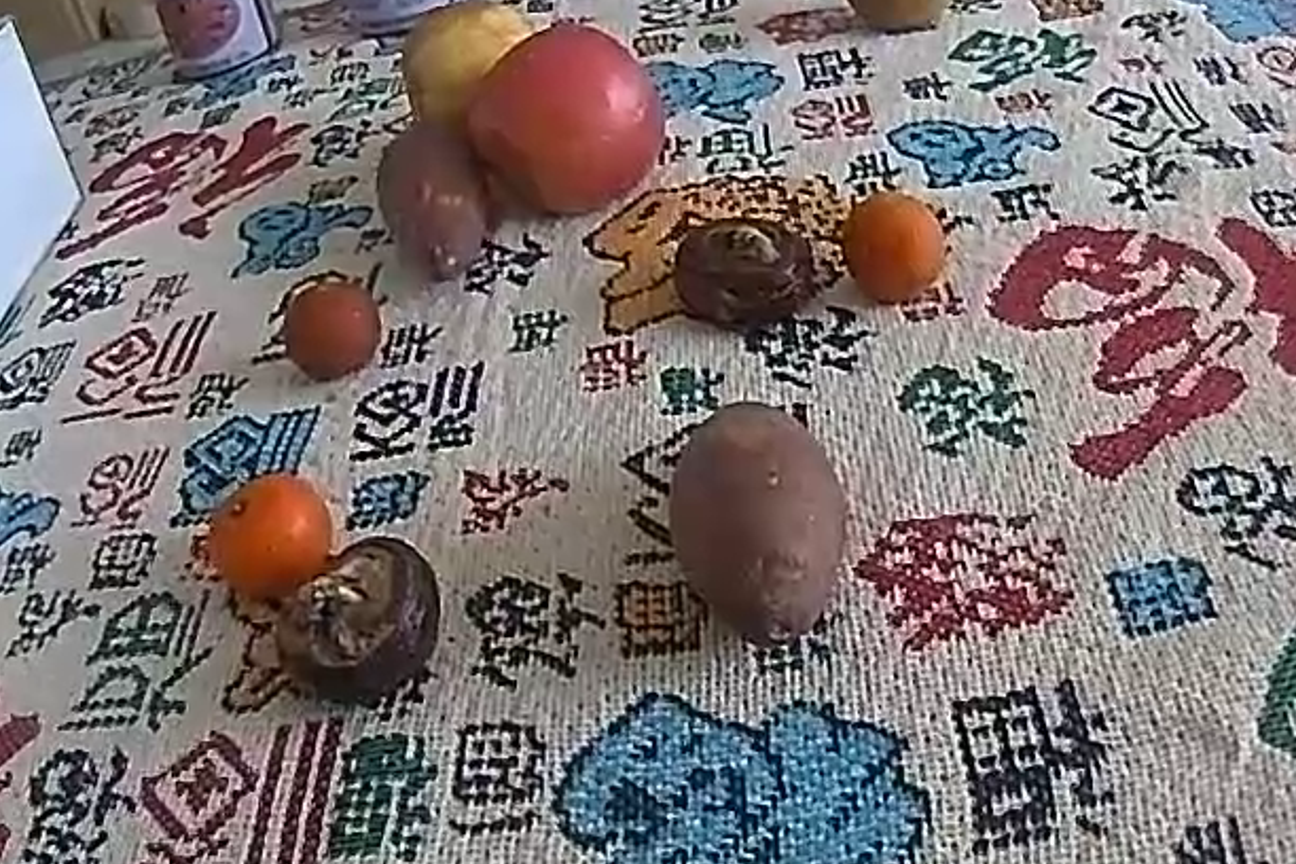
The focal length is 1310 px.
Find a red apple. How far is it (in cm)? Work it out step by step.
Position in the image: (566, 117)
Edge pixels: (504, 188), (634, 58)
Size in the image = sqrt((634 - 504)**2 + (188 - 58)**2) = 184 px
Real size ~ 6.3 cm
Depth = focal length * real size / size in the image = 1310 * 6.3 / 184 = 44.9 cm
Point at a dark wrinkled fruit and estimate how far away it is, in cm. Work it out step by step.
Position in the image: (365, 623)
Edge pixels: (301, 683), (431, 571)
Size in the image = sqrt((431 - 301)**2 + (683 - 571)**2) = 172 px
Real size ~ 4.0 cm
Depth = focal length * real size / size in the image = 1310 * 4.0 / 172 = 30.5 cm
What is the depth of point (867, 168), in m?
0.45
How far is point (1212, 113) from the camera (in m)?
0.45
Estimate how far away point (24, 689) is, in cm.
31.5
